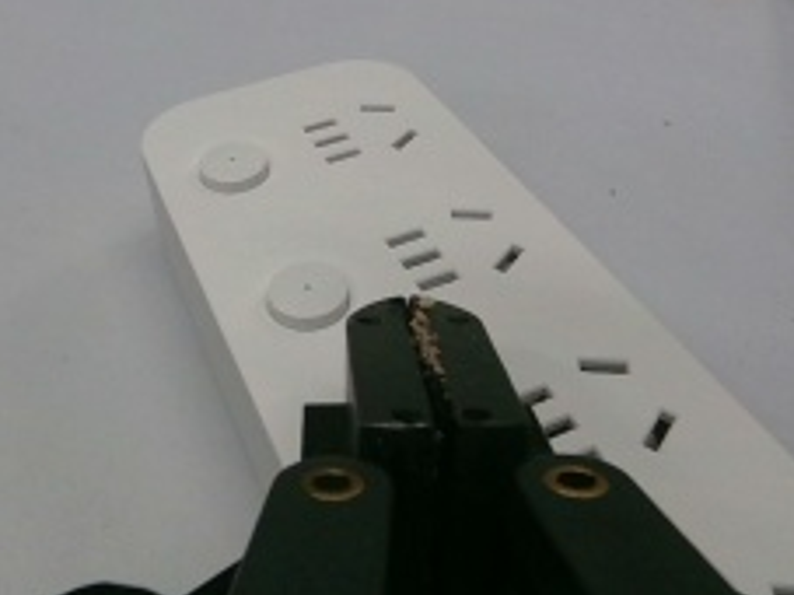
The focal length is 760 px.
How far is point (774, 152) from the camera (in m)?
0.204
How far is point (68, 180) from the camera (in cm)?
21.3
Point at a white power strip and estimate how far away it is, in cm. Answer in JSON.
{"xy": [341, 204], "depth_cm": 14.8}
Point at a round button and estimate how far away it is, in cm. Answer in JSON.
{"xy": [309, 288], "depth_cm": 13.1}
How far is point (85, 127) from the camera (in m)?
0.231
